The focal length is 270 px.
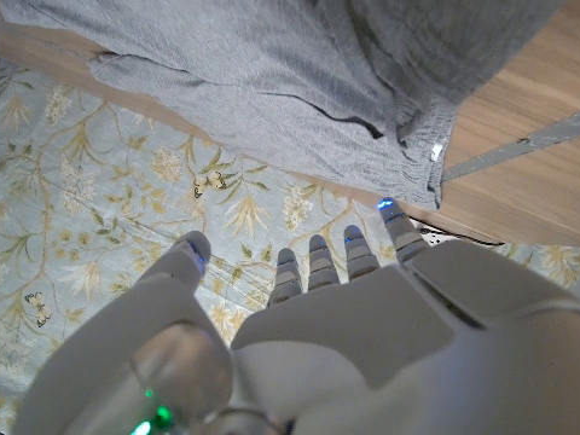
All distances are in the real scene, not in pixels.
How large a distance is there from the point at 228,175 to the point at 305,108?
0.445 m

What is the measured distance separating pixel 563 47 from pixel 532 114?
0.055 m

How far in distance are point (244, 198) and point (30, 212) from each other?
0.568m

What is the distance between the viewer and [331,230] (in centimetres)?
66.6

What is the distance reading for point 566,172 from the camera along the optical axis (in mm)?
217

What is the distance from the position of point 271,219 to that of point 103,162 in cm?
46.1

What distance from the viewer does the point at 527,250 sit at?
594mm

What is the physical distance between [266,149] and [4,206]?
760 millimetres

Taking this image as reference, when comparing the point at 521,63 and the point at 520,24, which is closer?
the point at 520,24

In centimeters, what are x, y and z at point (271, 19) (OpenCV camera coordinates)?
(-1.2, -11.3, 17.1)

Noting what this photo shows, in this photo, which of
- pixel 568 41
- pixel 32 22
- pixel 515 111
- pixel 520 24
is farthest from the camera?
pixel 32 22

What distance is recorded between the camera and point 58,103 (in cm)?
72.5

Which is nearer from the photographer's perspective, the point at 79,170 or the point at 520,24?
the point at 520,24

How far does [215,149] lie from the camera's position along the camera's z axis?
27.32 inches

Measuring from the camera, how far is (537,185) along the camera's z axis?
9.99 inches

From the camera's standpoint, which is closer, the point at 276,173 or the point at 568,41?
the point at 568,41

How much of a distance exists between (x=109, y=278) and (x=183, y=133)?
390mm

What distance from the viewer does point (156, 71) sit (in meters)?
0.323

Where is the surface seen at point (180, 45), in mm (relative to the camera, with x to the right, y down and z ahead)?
(-103, -148, 257)

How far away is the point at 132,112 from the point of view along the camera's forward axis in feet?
2.334

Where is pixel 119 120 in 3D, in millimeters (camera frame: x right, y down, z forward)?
(-447, -233, 712)

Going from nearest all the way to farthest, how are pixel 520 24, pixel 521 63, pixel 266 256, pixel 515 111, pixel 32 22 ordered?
1. pixel 520 24
2. pixel 521 63
3. pixel 515 111
4. pixel 32 22
5. pixel 266 256

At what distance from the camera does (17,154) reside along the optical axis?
0.724 meters
